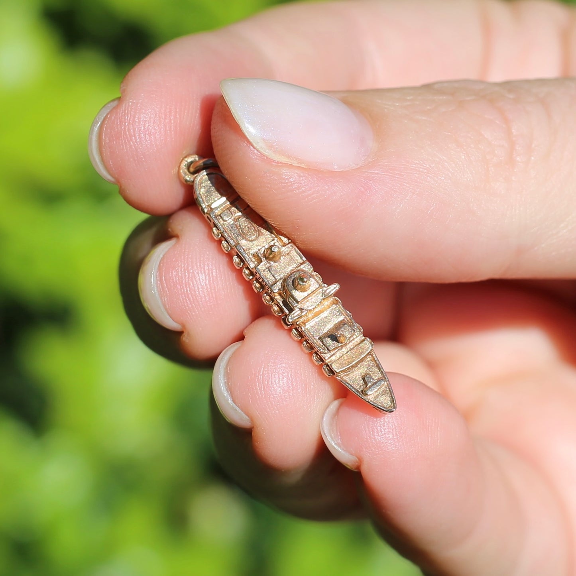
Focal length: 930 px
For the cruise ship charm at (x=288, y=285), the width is 0.5 centimetres.
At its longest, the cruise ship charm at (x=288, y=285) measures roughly 3.1 centimetres.
